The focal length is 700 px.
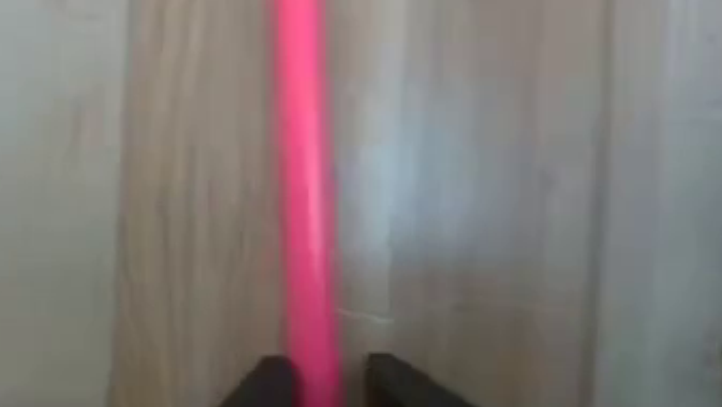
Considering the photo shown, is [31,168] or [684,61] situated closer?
[31,168]

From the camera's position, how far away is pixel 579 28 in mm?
113

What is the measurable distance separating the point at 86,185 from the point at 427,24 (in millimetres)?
55

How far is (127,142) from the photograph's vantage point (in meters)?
0.095

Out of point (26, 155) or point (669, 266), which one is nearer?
point (26, 155)

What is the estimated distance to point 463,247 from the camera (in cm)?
10.8

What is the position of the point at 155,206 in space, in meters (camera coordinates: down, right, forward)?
(0.000, -0.029, 0.095)

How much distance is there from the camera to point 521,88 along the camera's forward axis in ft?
0.363

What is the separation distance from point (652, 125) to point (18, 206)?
9.5 centimetres

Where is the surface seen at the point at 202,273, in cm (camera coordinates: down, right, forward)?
(1.0, -2.2, 9.5)

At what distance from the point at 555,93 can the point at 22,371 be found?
8.8 cm

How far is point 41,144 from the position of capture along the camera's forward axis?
0.305ft

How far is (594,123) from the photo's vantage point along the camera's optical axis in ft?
0.371

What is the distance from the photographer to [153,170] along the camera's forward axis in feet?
0.313

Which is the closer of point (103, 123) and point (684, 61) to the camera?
point (103, 123)

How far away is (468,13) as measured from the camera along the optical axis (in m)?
0.109

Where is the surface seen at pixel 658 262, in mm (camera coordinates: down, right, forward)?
(9, 45, 114)

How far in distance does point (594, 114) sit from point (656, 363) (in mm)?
40

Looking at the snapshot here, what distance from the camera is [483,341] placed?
10.8 centimetres

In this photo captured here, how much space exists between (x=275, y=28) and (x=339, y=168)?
0.023 metres
